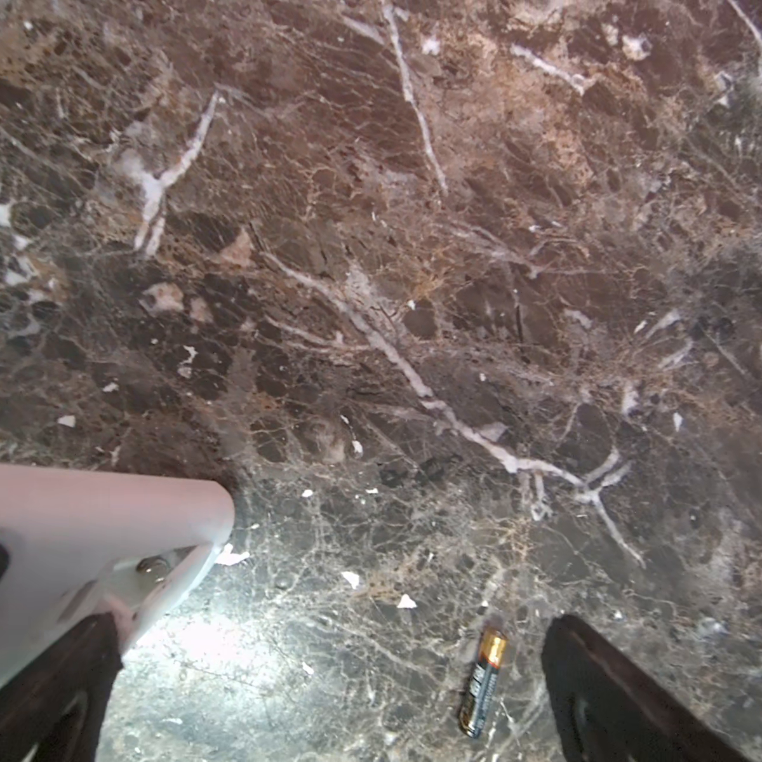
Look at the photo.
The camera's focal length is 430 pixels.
The gap between the jaw tips and the marble at (514, 264) is about 17.8 centimetres.
Aligning the TCP with the battery at (482, 682) requires a shift to the right.
Relative to where the jaws point in the wrist view, the battery at (482, 682) is 10.7 centimetres down.
